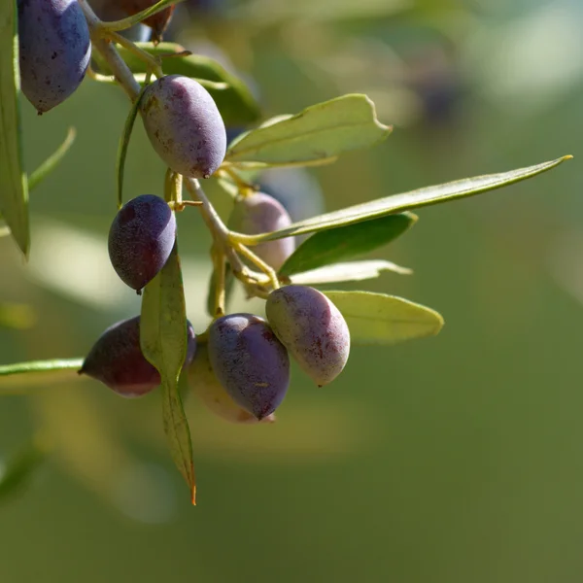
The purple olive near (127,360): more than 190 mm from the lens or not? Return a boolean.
true
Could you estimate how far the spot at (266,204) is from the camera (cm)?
27.1 cm
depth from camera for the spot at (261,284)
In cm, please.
25.5 cm
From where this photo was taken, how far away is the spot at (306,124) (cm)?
27.0 cm
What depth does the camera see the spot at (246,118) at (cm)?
30.4 cm
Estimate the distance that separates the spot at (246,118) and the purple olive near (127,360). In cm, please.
7.8 cm
